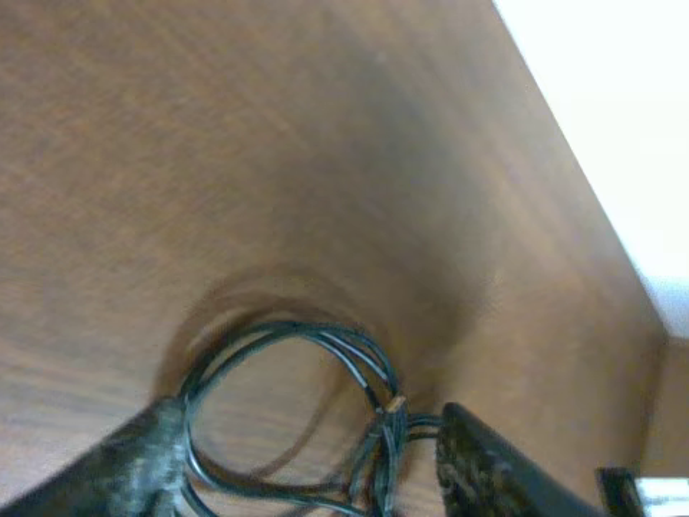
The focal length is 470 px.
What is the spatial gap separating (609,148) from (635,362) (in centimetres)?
43.3

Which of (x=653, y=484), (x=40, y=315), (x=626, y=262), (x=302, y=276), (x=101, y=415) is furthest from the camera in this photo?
(x=626, y=262)

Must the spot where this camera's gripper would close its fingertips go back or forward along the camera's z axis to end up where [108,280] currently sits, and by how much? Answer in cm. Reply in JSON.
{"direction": "forward", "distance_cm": 11.0}

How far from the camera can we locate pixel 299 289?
28.3 centimetres

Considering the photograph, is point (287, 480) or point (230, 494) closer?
point (230, 494)

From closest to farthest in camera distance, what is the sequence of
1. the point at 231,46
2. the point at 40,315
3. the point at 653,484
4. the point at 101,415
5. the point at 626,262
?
the point at 40,315
the point at 101,415
the point at 231,46
the point at 653,484
the point at 626,262

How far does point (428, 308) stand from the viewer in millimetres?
378

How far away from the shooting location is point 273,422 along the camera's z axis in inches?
10.90

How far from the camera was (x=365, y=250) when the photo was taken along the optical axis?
32.1 cm

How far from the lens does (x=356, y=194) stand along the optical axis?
311 millimetres

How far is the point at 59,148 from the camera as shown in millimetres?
188

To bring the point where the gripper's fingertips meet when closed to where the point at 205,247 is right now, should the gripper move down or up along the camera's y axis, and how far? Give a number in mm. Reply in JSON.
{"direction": "up", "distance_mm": 39}

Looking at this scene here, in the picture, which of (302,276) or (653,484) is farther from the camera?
(653,484)

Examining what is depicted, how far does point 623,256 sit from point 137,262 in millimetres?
704

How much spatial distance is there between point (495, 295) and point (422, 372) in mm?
122

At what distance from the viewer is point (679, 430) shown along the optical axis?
0.873 m

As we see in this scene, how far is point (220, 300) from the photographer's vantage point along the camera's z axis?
0.808ft

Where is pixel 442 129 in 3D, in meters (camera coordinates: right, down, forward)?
(0.077, -0.101, 0.372)

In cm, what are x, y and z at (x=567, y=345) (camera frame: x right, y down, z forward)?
(27.3, 10.6, 58.3)

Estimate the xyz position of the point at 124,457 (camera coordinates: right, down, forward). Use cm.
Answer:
(-3.2, 2.9, 6.6)

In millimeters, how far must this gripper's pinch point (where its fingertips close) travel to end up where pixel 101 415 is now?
159

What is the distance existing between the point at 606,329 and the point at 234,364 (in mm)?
608

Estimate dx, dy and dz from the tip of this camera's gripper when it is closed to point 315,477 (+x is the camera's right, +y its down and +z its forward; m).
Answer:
(-0.014, 0.110, 0.209)

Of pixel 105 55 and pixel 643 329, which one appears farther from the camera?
pixel 643 329

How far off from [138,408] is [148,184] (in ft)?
0.353

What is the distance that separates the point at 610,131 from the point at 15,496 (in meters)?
0.584

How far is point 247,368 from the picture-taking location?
0.857 feet
